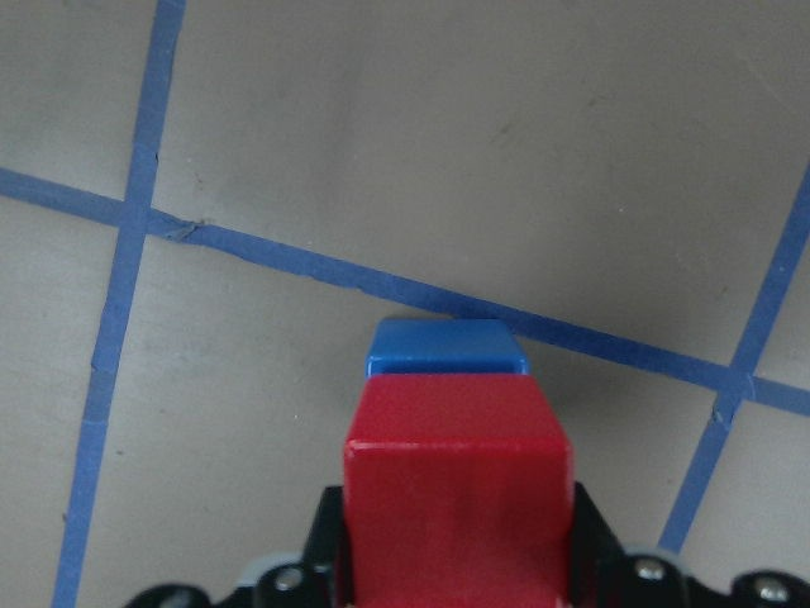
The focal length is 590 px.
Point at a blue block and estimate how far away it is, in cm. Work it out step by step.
Pixel: (444, 348)
Endpoints: (370, 348), (520, 344)
Span in the image = sqrt((520 - 370)^2 + (348 - 344)^2) = 150 px
Physical span ≈ 4.8 cm
Depth = focal length * physical span / span in the image = 590 * 4.8 / 150 = 18.9 cm
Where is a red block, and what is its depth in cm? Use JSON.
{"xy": [456, 495], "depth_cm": 13.1}
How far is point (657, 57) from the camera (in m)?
0.206
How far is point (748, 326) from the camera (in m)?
0.223
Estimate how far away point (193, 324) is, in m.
0.227
